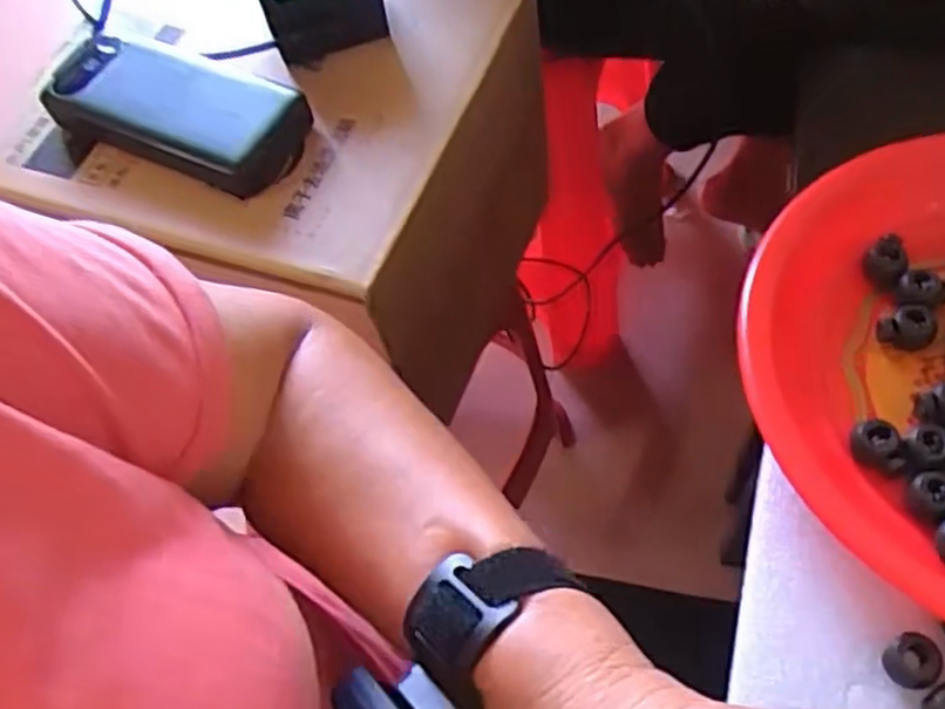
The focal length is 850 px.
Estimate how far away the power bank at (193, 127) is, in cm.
51.0
